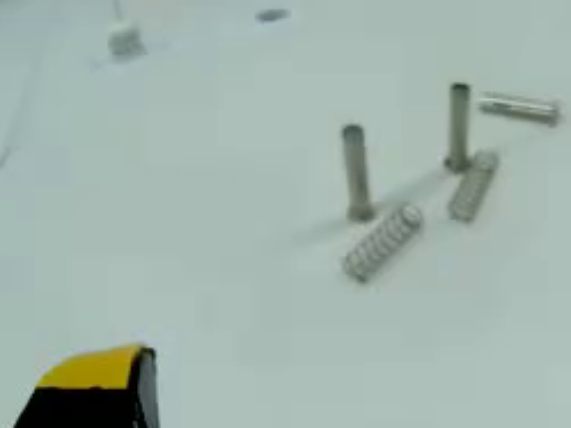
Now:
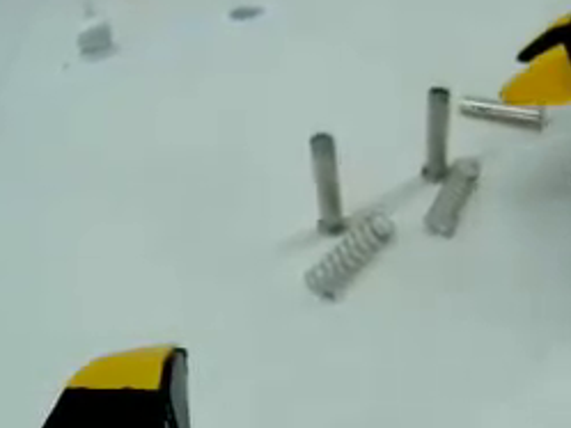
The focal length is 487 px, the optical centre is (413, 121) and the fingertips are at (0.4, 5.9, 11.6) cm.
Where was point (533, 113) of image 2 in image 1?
[547, 108]
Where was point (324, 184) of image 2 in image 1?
[354, 172]
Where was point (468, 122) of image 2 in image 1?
[487, 117]
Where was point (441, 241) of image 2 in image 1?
[465, 229]
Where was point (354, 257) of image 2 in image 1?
[386, 244]
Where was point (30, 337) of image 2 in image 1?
[61, 326]
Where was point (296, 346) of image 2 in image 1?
[329, 328]
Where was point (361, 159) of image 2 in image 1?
[389, 149]
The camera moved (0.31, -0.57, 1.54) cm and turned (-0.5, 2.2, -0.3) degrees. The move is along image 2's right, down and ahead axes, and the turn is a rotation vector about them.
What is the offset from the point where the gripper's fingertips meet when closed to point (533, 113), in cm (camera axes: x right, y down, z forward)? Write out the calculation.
Same point in image 1: (547, 108)
Lens distortion: small
With the camera's turn undone = (547, 108) rotated by (0.5, -2.2, 0.3) degrees = (527, 105)
Disparity in y = 105 - 113 = -8 px, too small to triangulate
Depth by eye ≈ 33.2 cm
Right of the camera = (x - centre x) * depth / focal length = (533 - 413) * 33.2 / 487 = 8.2 cm
Down from the camera = (y - centre y) * depth / focal length = (113 - 121) * 33.2 / 487 = -0.5 cm
From the fingertips = (right, down, depth) - fingertips = (8.2, -0.5, 33.2) - (0.4, 5.9, 11.6) = (7.8, -6.4, 21.6) cm
Would the fingertips close on that exact spot? no
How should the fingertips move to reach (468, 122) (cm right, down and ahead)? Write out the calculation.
Same point in image 1: (487, 117)
Lens distortion: small
With the camera's turn undone = (487, 117) rotated by (0.5, -2.2, 0.3) degrees = (468, 113)
Disparity in y = 113 - 122 = -9 px, too small to triangulate
Depth by eye ≈ 33.9 cm
Right of the camera = (x - centre x) * depth / focal length = (468 - 413) * 33.9 / 487 = 3.8 cm
Down from the camera = (y - centre y) * depth / focal length = (122 - 121) * 33.9 / 487 = 0.1 cm
From the fingertips = (right, down, depth) - fingertips = (3.8, 0.1, 33.9) - (0.4, 5.9, 11.6) = (3.4, -5.8, 22.3) cm
Would the fingertips close on that exact spot? no
